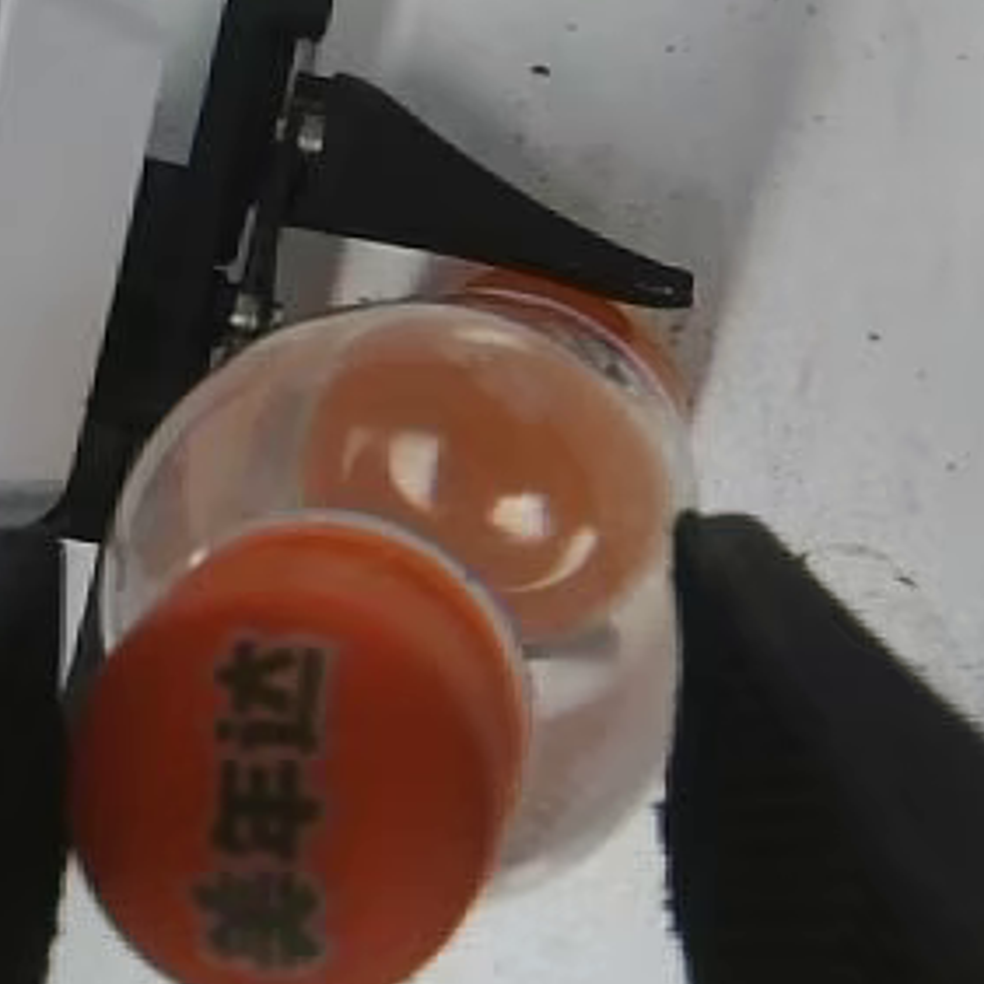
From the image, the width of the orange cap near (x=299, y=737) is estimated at 3.3 centimetres.
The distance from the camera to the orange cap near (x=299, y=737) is 11.4 centimetres.
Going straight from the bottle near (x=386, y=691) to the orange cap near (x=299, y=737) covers 0.7 centimetres.
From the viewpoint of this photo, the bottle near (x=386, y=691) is 11.5 centimetres away.
